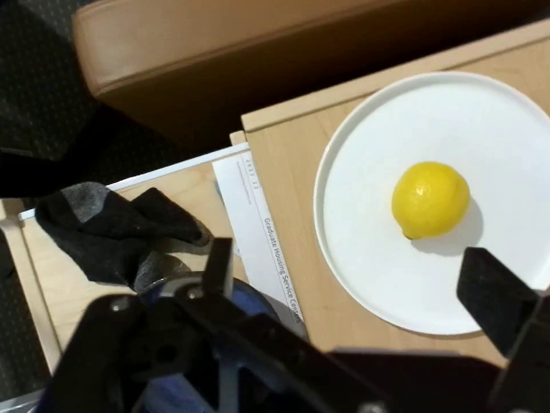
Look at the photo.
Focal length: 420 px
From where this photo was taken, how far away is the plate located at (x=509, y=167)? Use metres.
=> 0.428
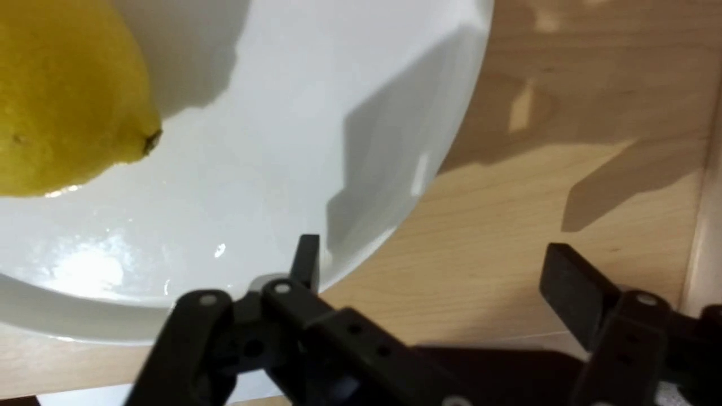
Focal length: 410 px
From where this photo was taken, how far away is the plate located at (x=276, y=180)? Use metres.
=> 0.166
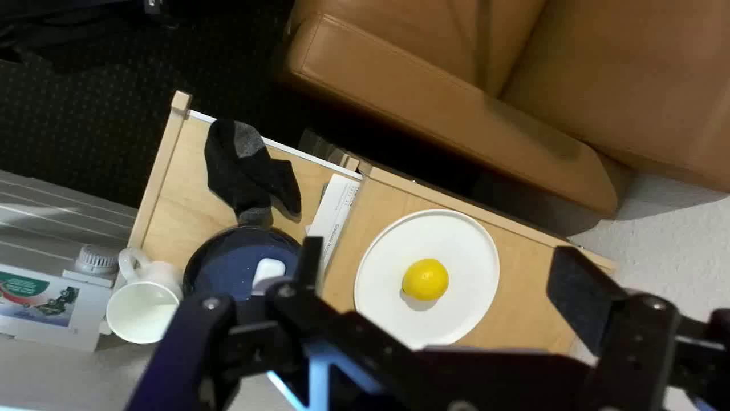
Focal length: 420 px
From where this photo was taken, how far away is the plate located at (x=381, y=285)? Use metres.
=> 0.715
